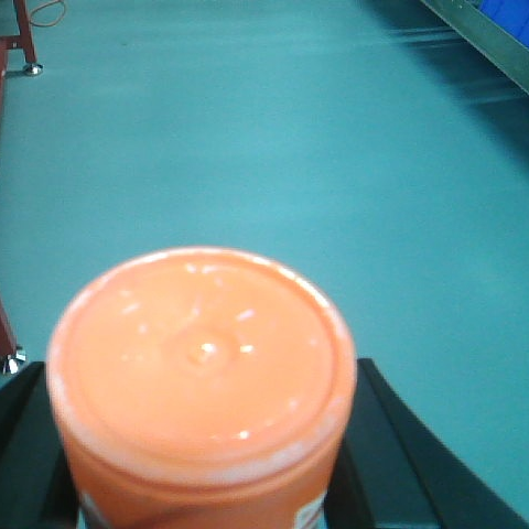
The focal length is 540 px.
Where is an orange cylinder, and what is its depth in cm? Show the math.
Pixel: (202, 354)
Edge pixels: (47, 387), (354, 387)
Apparent span = 354 − 47 = 307 px
Real span ≈ 5.1 cm
Depth = focal length × real span / apparent span = 540 × 5.1 / 307 = 9.0 cm
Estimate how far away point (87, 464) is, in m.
0.086
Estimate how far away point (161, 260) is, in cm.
11.1
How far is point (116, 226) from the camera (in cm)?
159.2
